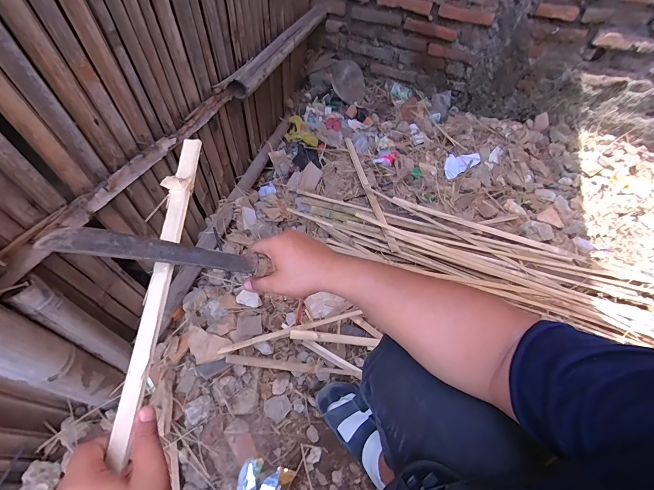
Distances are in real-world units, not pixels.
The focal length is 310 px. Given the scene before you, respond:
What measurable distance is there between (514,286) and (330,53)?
1.23 meters

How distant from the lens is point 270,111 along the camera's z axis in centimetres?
115.5

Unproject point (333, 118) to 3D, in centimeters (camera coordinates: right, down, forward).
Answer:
(2.6, -51.2, 127.1)

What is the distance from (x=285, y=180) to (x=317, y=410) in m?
0.72

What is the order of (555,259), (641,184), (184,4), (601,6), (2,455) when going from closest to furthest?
(2,455)
(184,4)
(555,259)
(601,6)
(641,184)

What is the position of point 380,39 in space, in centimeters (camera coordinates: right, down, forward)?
(22.6, -87.5, 134.0)

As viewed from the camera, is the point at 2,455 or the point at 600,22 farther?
the point at 600,22

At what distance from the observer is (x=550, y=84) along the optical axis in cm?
129.9

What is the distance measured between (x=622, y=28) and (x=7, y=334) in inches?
76.39

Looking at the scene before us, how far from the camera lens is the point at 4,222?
441mm

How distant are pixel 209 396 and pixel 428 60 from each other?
1.44 meters

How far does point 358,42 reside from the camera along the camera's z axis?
53.96 inches

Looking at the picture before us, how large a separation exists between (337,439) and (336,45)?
59.77 inches

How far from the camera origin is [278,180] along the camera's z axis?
110.4 cm

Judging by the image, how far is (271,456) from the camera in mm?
657

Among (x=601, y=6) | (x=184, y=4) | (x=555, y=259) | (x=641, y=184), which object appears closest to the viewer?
(x=184, y=4)

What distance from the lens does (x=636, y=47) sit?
123.0cm

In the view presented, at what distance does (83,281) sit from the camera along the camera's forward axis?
576 millimetres

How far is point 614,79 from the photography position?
126.9 centimetres

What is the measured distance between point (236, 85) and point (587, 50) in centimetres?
134.8

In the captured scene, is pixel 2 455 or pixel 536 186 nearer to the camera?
pixel 2 455

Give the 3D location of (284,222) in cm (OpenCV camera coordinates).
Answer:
(-13.8, -7.1, 101.8)

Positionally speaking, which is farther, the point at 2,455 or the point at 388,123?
the point at 388,123
